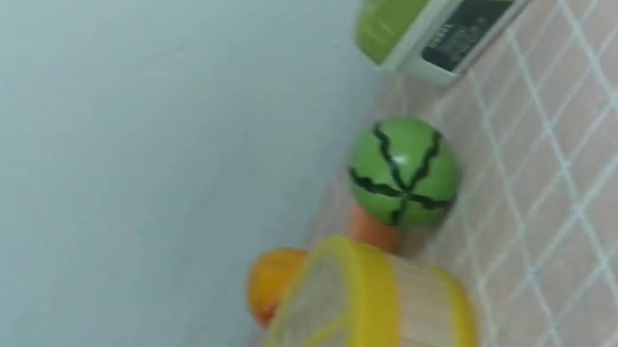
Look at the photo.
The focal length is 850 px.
measured depth of the spot at pixel [347, 255] ... 525 mm
the spot at pixel [88, 144] to the spot at pixel [186, 137] dist ... 96 mm
depth at the spot at pixel [480, 95] ... 614 mm
Distance (the spot at pixel [480, 95], the spot at pixel [383, 133]) ... 88 mm
nearer item, the spot at pixel [383, 133] vs the spot at pixel [88, 144] ... the spot at pixel [383, 133]
